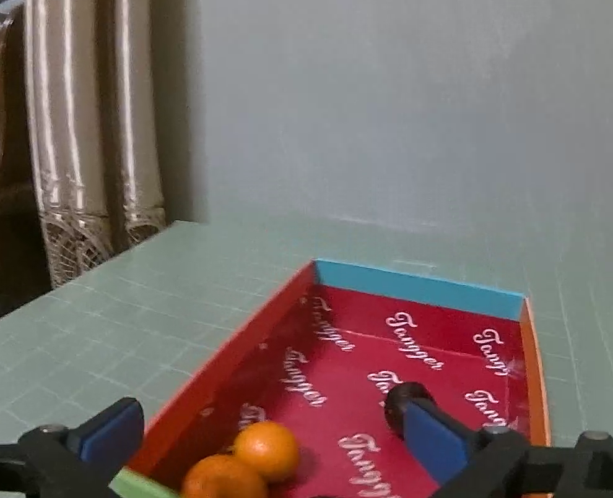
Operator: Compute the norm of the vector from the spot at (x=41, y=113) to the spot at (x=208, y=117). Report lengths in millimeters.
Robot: 247 millimeters
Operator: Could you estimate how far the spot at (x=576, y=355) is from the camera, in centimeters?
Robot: 33.3 centimeters
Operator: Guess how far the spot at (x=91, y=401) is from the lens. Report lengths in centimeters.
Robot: 27.1 centimeters
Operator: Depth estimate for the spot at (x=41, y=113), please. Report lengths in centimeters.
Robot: 56.3 centimeters
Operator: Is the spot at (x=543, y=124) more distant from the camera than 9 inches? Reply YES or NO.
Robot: YES
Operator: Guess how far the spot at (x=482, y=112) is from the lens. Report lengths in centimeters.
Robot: 48.9 centimeters
